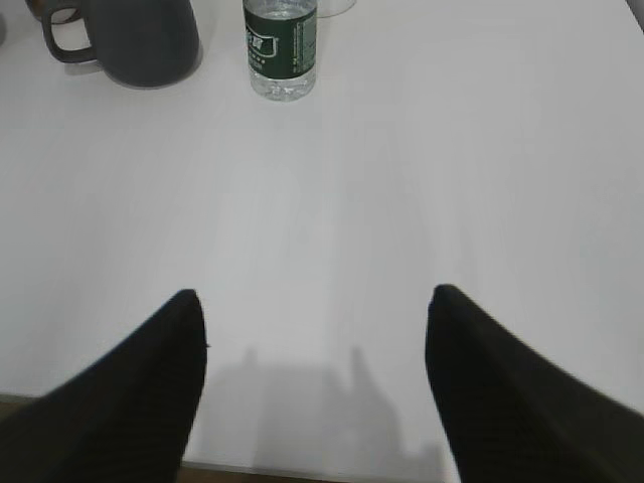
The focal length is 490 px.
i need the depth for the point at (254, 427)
267 mm.

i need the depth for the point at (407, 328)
302 mm.

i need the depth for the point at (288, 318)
303 mm.

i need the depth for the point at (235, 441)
262 mm.

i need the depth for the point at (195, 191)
357 mm.

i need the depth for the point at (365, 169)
376 mm.

